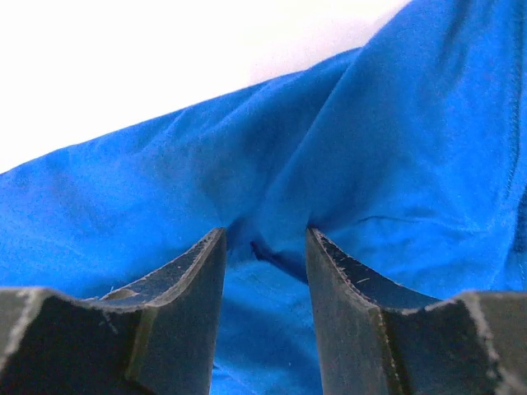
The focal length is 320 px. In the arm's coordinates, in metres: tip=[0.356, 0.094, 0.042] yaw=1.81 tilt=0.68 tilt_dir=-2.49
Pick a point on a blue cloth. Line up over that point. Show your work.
Blue cloth: pixel (389, 146)
Going straight down, the gripper lands at: (275, 216)
Gap right in the picture ≈ 0.054 m
Gap up in the picture ≈ 0.038 m
Picture right, in the arm's axes = (cos(yaw), sin(yaw)) = (cos(1.81), sin(1.81)) = (-0.237, 0.972)
Picture up, in the arm's axes = (-sin(yaw), cos(yaw)) = (-0.972, -0.237)
Move = gap right × picture right + gap up × picture up = 0.054 × (-0.237, 0.972) + 0.038 × (-0.972, -0.237) = (-0.050, 0.043) m
Goal = tip + move = (0.356, 0.094) + (-0.050, 0.043) = (0.306, 0.137) m
Length of the move = √((-0.050)² + 0.043²) = 0.066 m
Lined up already (within 0.02 m)? 0.066 ≥ 0.02, so no
